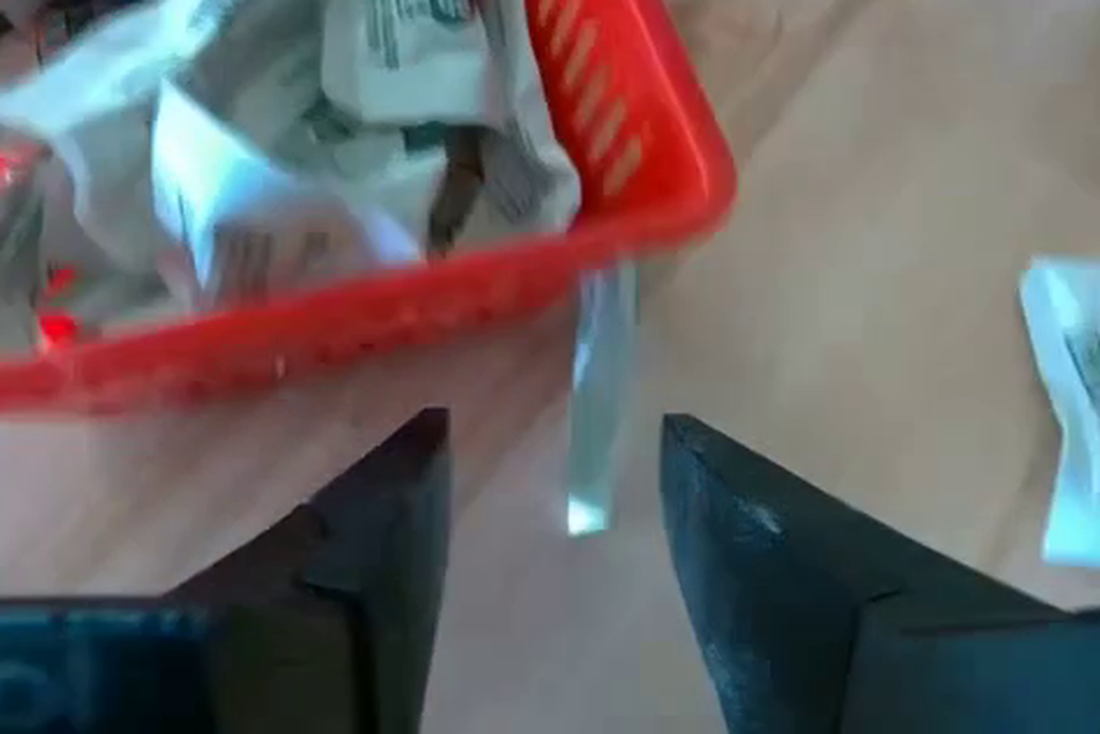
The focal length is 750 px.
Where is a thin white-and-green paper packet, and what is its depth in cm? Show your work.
Location: (599, 398)
Edges: (570, 396), (626, 402)
Apparent size = sqrt((626 - 570)^2 + (402 - 396)^2) = 56 px
Physical size ≈ 1.0 cm
Depth = focal length * physical size / apparent size = 750 * 1.0 / 56 = 13.4 cm
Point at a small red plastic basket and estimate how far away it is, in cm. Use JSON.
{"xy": [655, 119], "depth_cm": 10.2}
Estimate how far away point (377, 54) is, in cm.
11.3
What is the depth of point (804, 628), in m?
0.069
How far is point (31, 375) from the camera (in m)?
0.078
